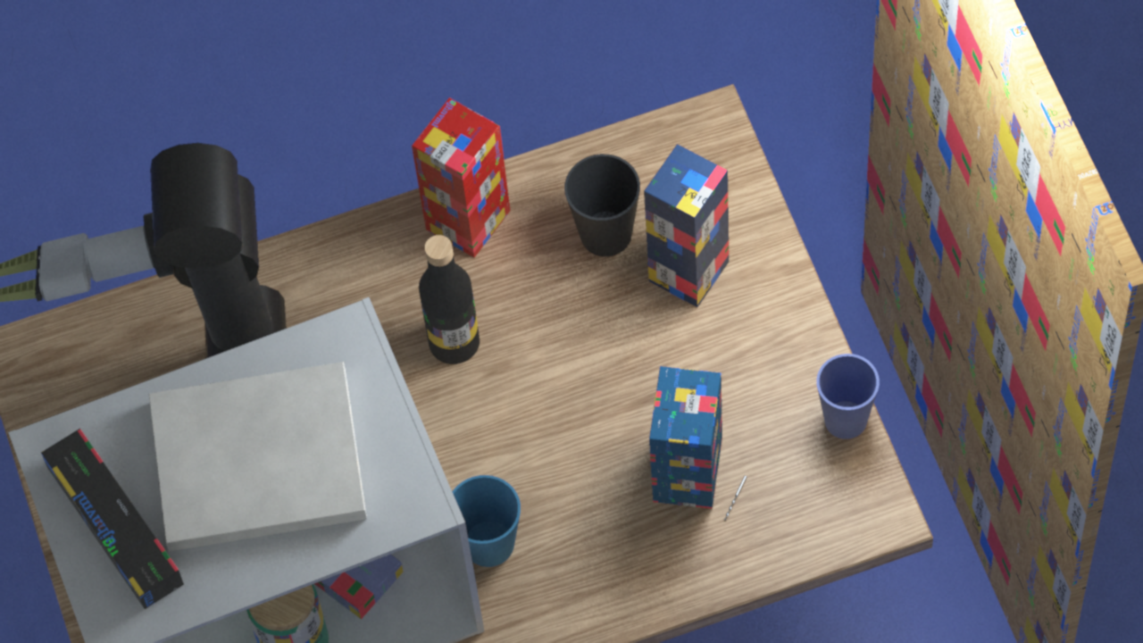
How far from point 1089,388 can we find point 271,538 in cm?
90.2

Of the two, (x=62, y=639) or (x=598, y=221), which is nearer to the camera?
(x=598, y=221)

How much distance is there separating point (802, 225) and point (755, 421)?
0.935m

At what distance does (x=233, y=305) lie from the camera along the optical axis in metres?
3.897

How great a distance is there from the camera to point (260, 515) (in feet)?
12.169

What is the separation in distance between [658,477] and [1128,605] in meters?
0.978

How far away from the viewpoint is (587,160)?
4.126 meters

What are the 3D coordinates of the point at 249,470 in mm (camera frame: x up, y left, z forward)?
(-155, 336, 3734)

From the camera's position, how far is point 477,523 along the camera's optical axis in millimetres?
4041

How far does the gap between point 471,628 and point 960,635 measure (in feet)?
3.112

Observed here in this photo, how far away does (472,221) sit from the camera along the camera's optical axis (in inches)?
162.71

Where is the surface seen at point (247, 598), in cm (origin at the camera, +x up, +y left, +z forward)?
(-28.6, 33.4, 369.1)

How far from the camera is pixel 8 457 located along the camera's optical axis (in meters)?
4.875

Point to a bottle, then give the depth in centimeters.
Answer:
(447, 304), 401.2 centimeters

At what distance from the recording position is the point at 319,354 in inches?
150.24

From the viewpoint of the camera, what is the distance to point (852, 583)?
4.734 m

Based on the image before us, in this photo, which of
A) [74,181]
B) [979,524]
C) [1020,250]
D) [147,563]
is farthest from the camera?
[74,181]

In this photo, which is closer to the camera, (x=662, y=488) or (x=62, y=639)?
(x=662, y=488)
